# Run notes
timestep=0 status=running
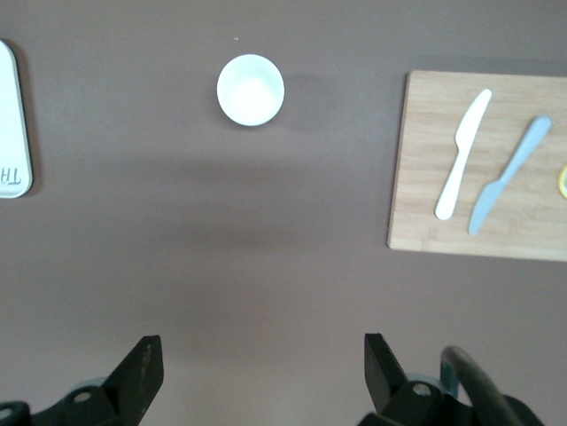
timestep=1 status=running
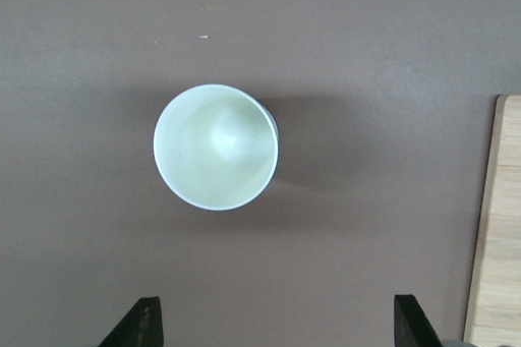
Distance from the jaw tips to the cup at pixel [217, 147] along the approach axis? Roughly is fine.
roughly 16 cm
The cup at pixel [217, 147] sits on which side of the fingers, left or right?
left
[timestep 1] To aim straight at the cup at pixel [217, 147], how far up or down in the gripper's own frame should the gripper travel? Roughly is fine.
up: 5 cm
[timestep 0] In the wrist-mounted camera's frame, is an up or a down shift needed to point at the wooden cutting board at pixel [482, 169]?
up
